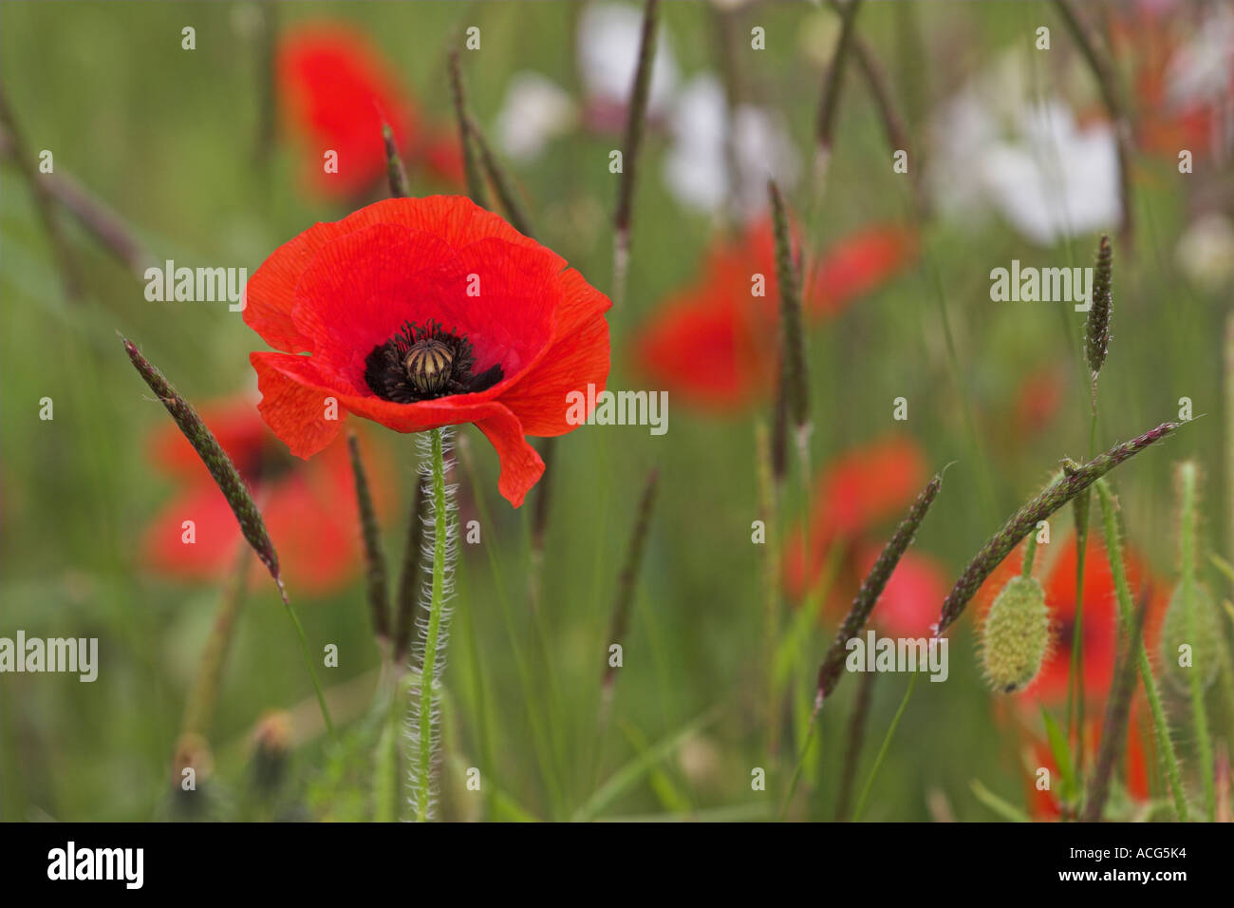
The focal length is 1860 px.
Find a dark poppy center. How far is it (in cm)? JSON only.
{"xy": [426, 365], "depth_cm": 34.3}
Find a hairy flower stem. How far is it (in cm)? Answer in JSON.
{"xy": [431, 636], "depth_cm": 33.0}
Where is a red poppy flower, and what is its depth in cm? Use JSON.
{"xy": [427, 331], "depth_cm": 35.9}
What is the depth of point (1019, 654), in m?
0.357
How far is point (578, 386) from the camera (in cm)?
33.3
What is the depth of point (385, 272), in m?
0.345
